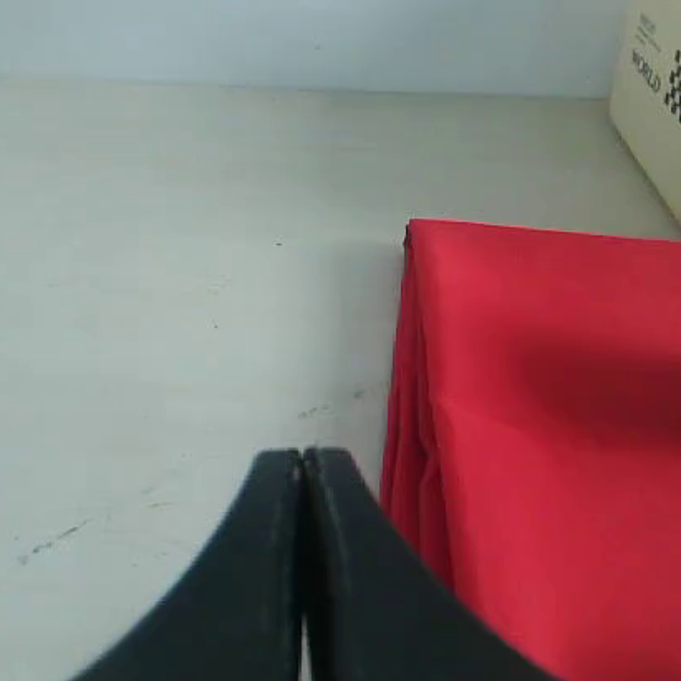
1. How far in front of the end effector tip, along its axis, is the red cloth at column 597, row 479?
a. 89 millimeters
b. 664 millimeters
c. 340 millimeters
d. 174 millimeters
d
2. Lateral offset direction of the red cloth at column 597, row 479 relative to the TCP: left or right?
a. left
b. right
b
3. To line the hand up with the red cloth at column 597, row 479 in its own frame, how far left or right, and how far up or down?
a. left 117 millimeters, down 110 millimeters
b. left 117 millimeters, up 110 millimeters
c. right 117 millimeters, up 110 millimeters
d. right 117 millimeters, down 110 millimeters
d
